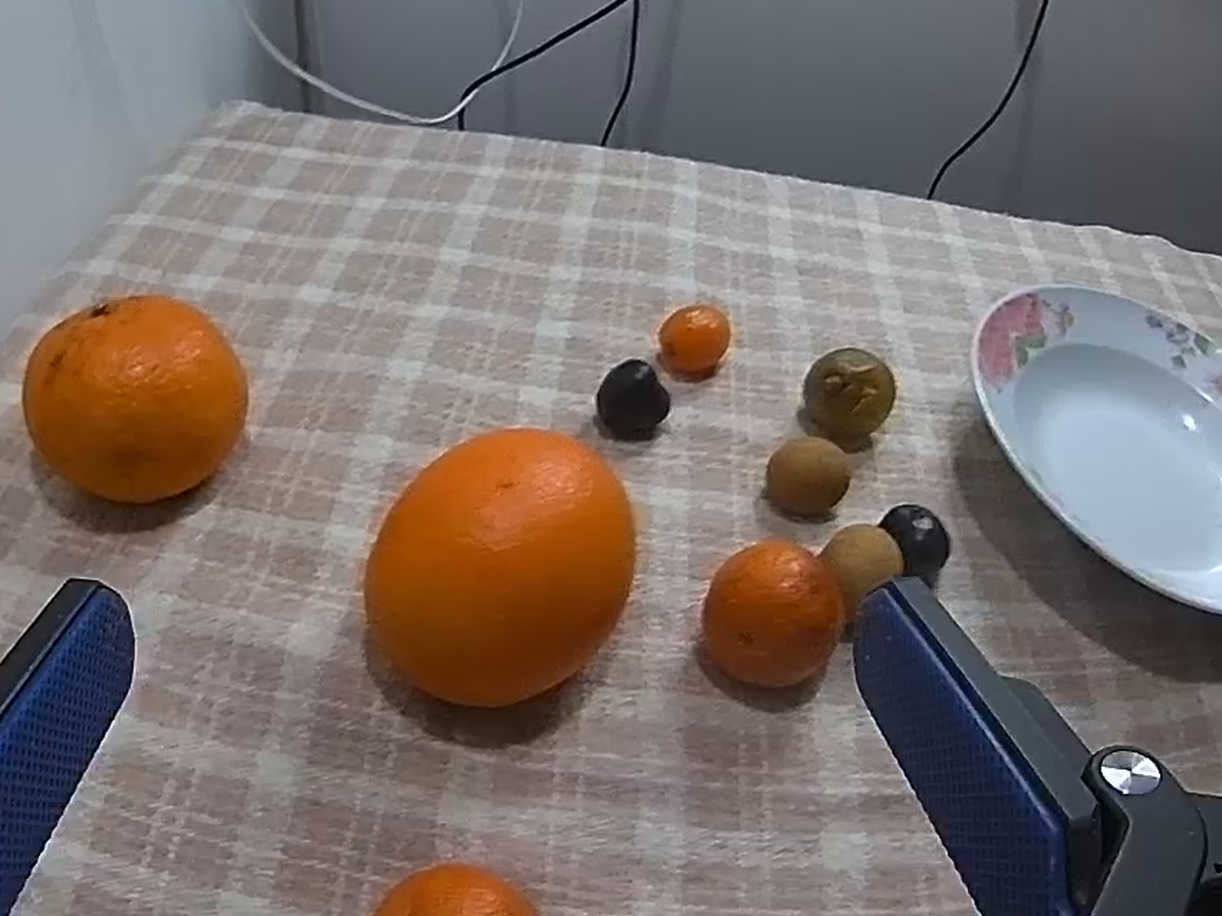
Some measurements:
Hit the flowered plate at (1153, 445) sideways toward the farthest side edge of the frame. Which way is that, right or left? Left.
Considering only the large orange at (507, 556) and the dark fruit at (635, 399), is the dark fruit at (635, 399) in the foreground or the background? The background.
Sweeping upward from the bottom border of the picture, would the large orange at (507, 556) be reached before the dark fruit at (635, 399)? Yes.
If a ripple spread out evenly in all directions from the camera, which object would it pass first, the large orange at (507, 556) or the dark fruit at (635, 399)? The large orange.
